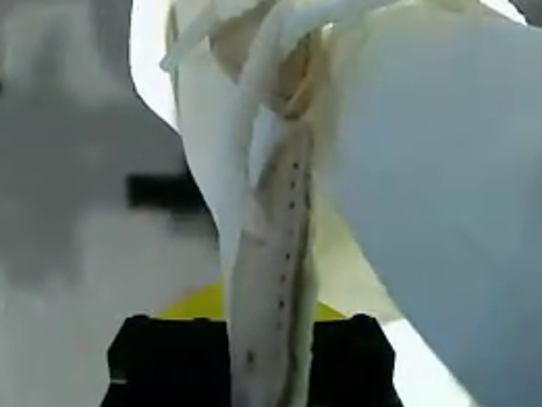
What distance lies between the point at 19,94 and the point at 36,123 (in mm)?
18

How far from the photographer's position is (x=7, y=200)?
201 millimetres

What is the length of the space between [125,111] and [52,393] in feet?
0.560

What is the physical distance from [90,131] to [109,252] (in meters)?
0.057

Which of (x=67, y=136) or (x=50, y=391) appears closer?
(x=67, y=136)

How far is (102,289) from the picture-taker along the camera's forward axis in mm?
203

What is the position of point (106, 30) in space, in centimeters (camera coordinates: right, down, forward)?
(-7.7, -7.8, 18.2)

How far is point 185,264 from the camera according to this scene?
19.7 centimetres

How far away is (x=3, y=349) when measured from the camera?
21.7 centimetres

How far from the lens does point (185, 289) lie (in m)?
0.200

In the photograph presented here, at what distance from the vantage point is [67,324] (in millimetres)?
209

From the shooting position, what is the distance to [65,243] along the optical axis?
20.1 centimetres

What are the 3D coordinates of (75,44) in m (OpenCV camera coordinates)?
(-0.094, -0.072, 0.184)

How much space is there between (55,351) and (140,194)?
0.356ft

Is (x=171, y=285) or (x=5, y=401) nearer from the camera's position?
(x=171, y=285)

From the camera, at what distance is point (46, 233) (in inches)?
7.92
